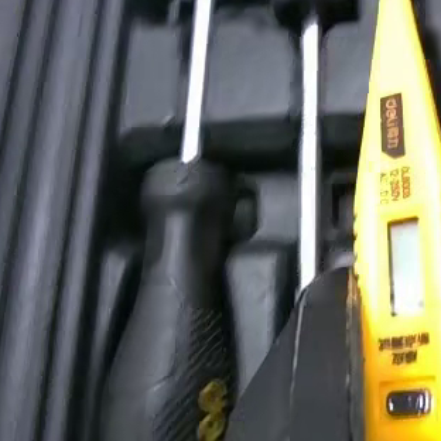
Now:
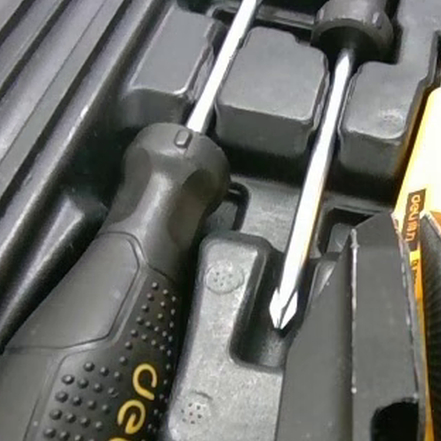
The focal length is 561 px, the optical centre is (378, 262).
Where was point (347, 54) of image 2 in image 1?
[310, 19]
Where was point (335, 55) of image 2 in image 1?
[299, 25]
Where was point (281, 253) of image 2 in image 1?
[297, 246]
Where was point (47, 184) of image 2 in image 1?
[87, 251]
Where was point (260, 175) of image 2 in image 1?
[263, 168]
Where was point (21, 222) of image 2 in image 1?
[80, 289]
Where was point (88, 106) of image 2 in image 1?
[96, 164]
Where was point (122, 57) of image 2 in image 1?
[108, 102]
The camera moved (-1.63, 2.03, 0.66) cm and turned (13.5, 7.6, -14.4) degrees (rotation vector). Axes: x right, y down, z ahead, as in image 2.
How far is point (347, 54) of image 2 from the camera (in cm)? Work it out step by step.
In image 1: (310, 19)
Lens distortion: small
Corrected for the turn = (310, 19) rotated by (-13.5, -7.6, 14.4) degrees = (285, 142)
Disparity in y = 142 - 54 = 88 px
Pixels from centre = 142 - 262 = -120 px
Depth = (focal length * move down - pixels from centre * move ahead) / disparity = (561 * 2.03 - (-120) * 0.66) / 88 = (1138.83 - (-79.2)) / 88 = 1218.03 / 88 = 13.8 cm
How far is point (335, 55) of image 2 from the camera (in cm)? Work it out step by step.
In image 1: (299, 25)
Lens distortion: small
Corrected for the turn = (299, 25) rotated by (-13.5, -7.6, 14.4) degrees = (273, 145)
Disparity in y = 145 - 55 = 90 px
Pixels from centre = 145 - 262 = -117 px
Depth = (focal length * move down - pixels from centre * move ahead) / disparity = (561 * 2.03 - (-117) * 0.66) / 90 = (1138.83 - (-77.22)) / 90 = 1216.05 / 90 = 13.5 cm
